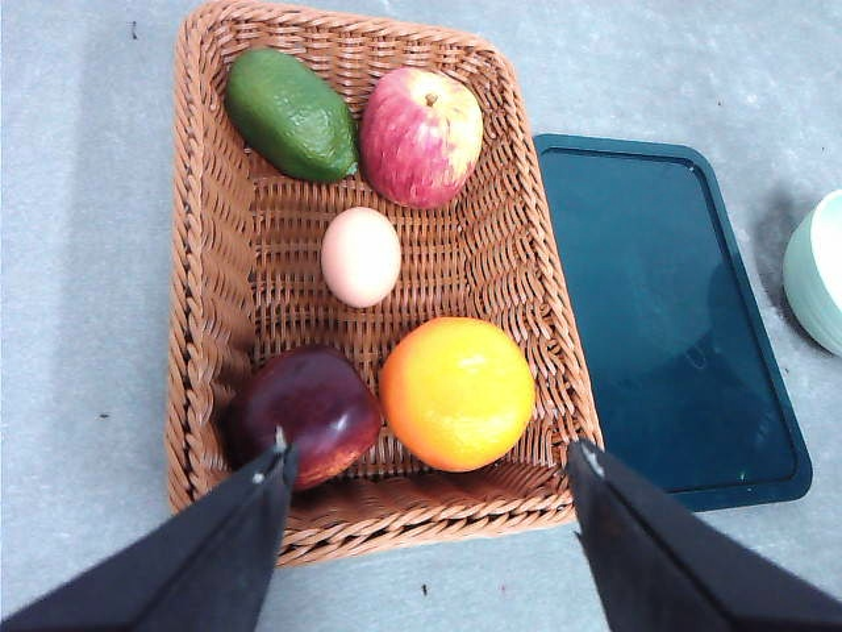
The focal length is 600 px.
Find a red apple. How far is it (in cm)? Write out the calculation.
Position in the image: (422, 117)
Opposite edges: (406, 204), (434, 73)
Size in pixels = sqrt((434 - 406)**2 + (204 - 73)**2) = 134 px
Real size ~ 7.6 cm
Distance from the camera = focal length * real size / size in pixels = 600 * 7.6 / 134 = 34.0 cm
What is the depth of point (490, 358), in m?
0.286
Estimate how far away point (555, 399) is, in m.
0.311
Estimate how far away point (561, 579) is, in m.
0.329
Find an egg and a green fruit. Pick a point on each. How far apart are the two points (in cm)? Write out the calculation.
Egg: at (361, 244), depth ~ 31.6 cm
Green fruit: at (284, 111), depth ~ 32.2 cm
Gap across the image ~ 8.3 cm
Depth gap = 32.2 - 31.6 = 0.6 cm
Total distance = sqrt(gap across the image**2 + depth gap**2) = sqrt(8.3**2 + 0.6**2) = 8.3 cm
